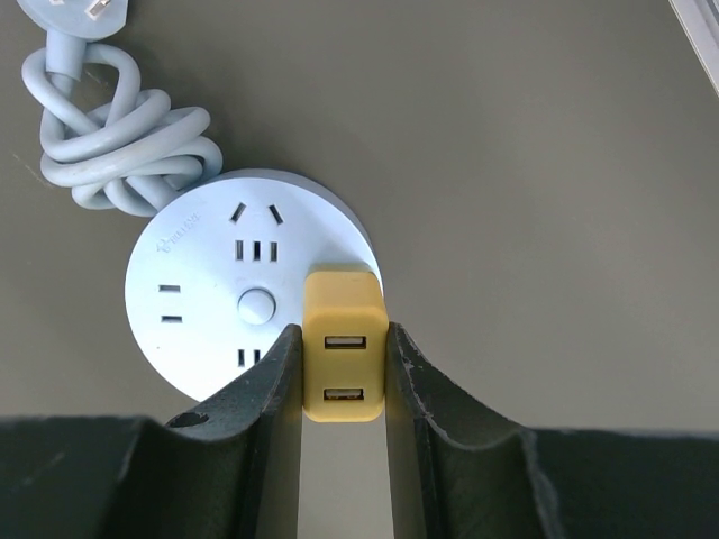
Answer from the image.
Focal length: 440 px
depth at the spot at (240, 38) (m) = 0.172
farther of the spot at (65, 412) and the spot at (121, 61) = spot at (65, 412)
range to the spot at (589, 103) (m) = 0.182
